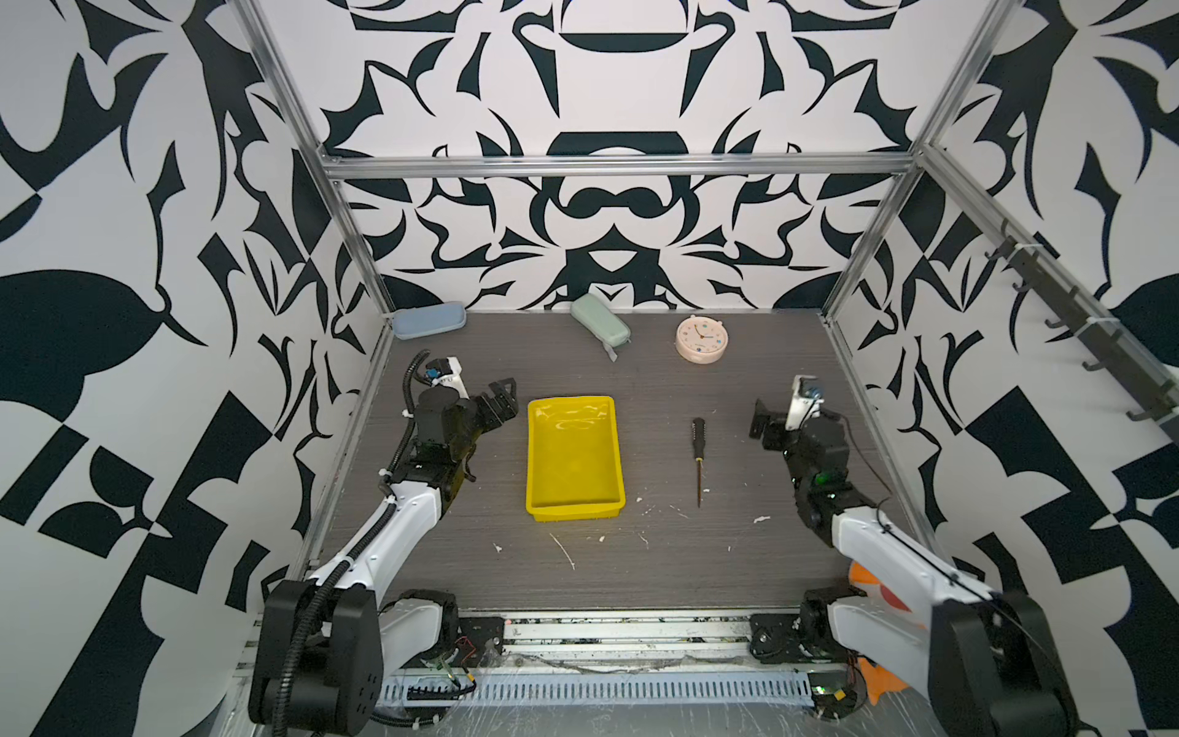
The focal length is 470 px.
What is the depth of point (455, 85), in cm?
84.7
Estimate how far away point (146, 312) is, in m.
0.584
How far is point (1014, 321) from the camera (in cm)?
74.1
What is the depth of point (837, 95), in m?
0.867
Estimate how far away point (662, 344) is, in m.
1.168
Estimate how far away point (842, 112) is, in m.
0.891
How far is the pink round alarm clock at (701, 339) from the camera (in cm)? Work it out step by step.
Endpoints: (673, 339), (729, 339)
Actual size ~ 13.8 cm
Apparent size = 729 - 673 = 56 px
Distance = focal length * actual size / apparent size = 470 * 13.8 / 56 = 115.8 cm
